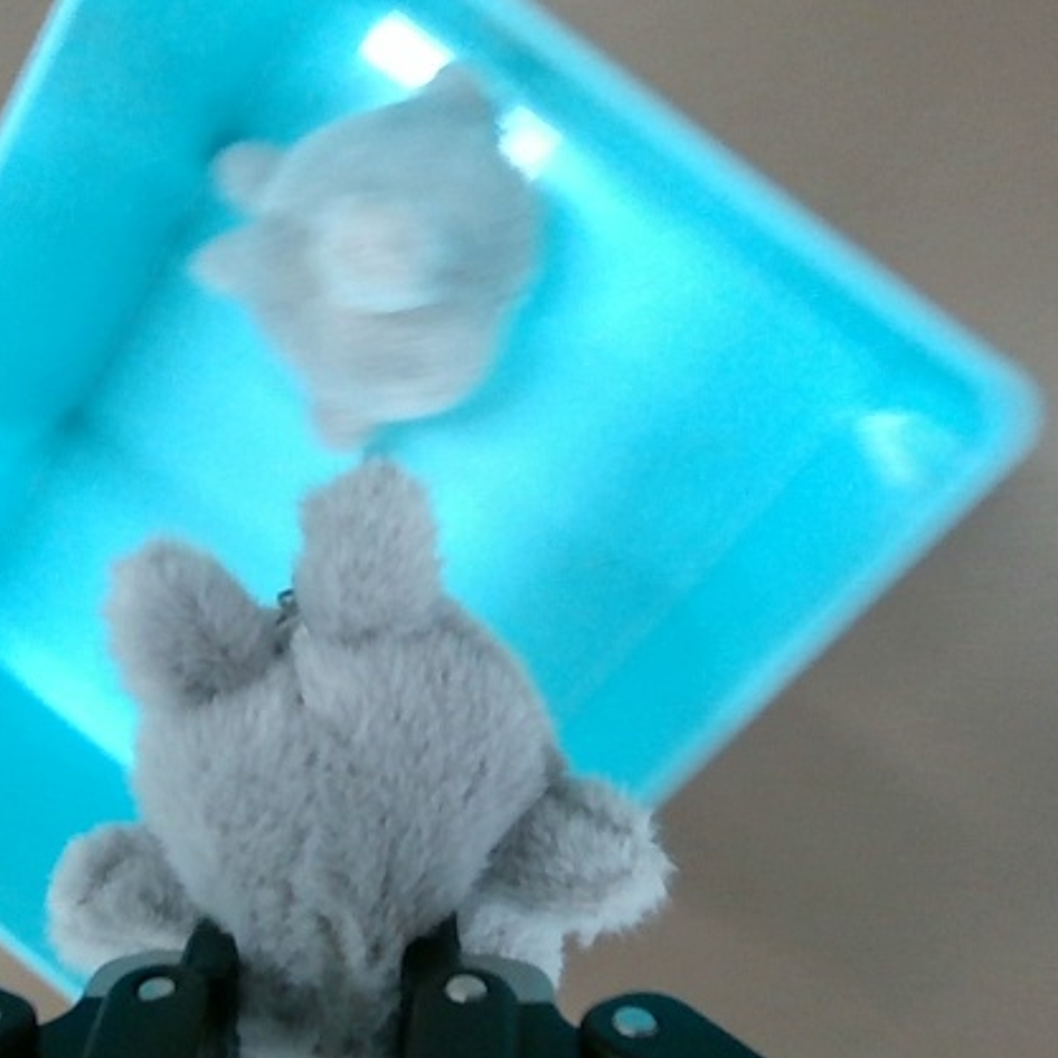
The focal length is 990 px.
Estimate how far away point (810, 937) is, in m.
0.373
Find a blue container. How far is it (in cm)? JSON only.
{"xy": [724, 430], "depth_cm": 32.5}
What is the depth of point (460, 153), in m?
0.265
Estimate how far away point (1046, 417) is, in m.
0.303
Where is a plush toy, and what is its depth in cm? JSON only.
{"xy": [379, 262], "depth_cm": 23.7}
